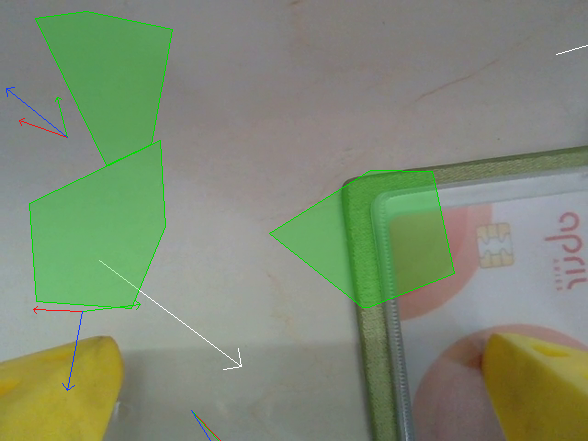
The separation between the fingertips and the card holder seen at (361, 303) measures 2 centimeters.
